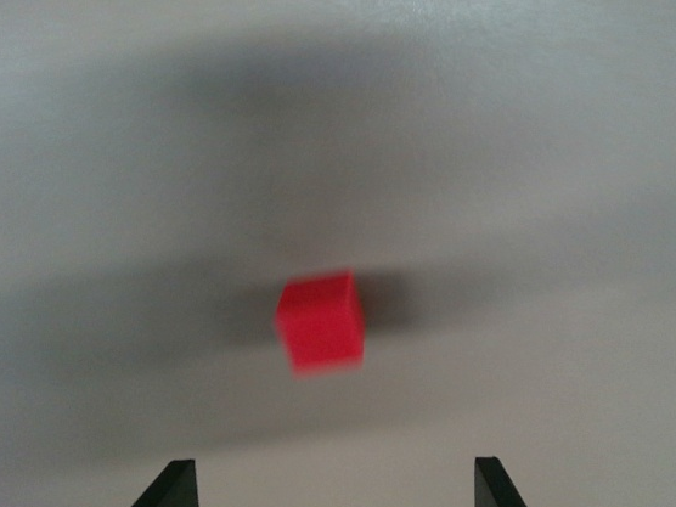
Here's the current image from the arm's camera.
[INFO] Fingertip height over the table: 0.097 meters
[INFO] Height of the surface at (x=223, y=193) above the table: 0.000 meters
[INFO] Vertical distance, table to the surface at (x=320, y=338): 0.027 meters
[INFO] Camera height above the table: 0.210 meters
